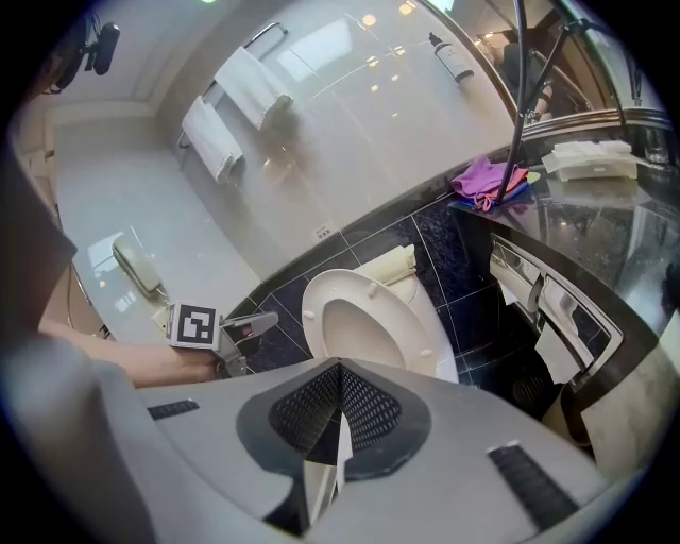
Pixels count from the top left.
the surface at column 476, row 336 depth:
64.8 cm.
camera-to-surface at column 355, row 312 distance:
43.1 cm.
greater camera distance (the surface at column 364, row 254, the surface at column 442, row 185):
The surface at column 364, row 254.
depth of the surface at column 440, row 227:
45.8 cm.
depth at the surface at column 401, row 188:
42.6 cm.
camera-to-surface at column 386, row 251 distance:
53.8 cm.
